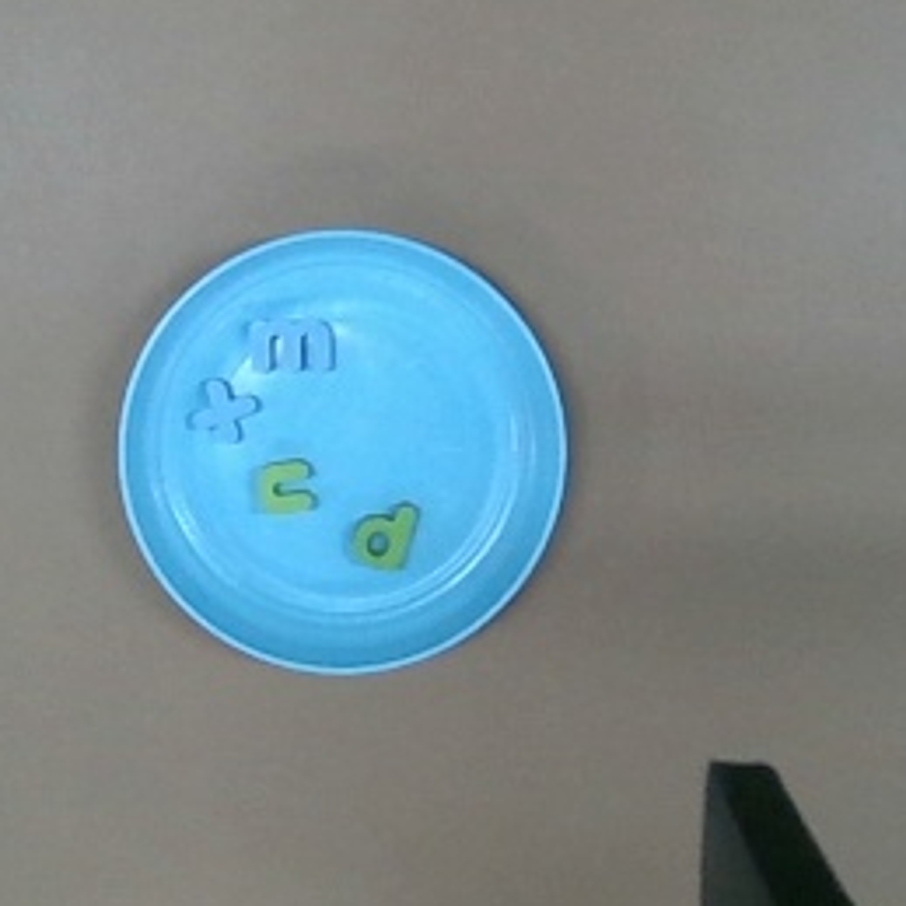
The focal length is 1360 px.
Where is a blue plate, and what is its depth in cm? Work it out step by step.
Location: (344, 414)
Endpoints: (120, 453), (564, 453)
Size in the image = 564 − 120 = 444 px
True size ≈ 19.9 cm
Depth = focal length × true size / size in the image = 1360 × 19.9 / 444 = 61.0 cm
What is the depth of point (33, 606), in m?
0.631
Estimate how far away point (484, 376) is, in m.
0.622
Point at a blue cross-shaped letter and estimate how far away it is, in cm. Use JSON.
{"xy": [225, 414], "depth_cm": 62.2}
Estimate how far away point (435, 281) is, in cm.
61.2
